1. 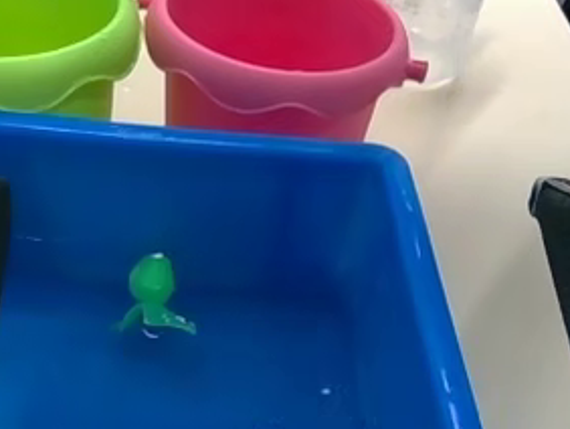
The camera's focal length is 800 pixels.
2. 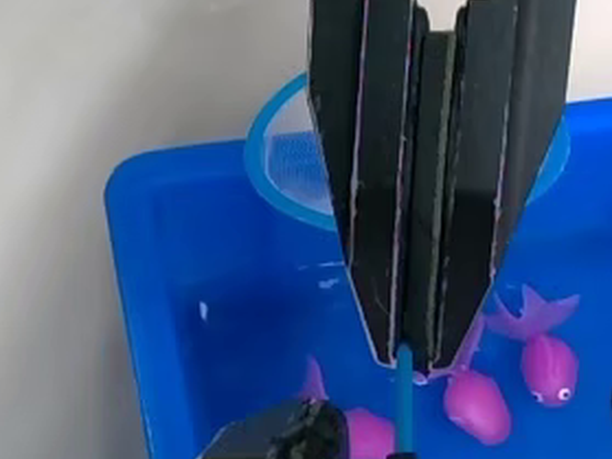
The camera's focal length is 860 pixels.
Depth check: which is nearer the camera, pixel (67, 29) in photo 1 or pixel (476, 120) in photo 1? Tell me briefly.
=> The nearer one is pixel (67, 29) in photo 1.
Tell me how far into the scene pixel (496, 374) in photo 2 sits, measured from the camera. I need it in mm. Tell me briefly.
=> The depth is 249 mm.
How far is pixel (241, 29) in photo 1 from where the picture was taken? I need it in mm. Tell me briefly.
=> Pixel (241, 29) in photo 1 sits about 364 mm away.
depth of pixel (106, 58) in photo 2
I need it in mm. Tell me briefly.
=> Estimated at 332 mm.
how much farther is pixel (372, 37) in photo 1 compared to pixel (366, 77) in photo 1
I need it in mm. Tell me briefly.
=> by 50 mm
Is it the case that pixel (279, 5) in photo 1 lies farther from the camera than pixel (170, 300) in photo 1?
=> yep
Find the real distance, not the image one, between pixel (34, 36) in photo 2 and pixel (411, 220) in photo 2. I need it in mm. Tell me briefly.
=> approx 263 mm
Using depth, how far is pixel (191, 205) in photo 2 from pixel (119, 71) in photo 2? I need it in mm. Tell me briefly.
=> I'd say 125 mm.
